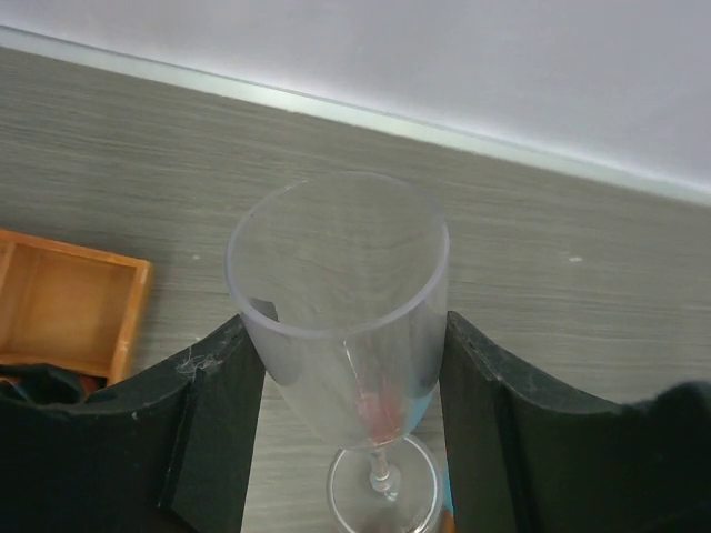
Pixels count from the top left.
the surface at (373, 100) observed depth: 44.8 cm
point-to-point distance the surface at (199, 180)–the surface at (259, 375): 29.8 cm
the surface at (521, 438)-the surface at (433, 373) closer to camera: the surface at (521, 438)
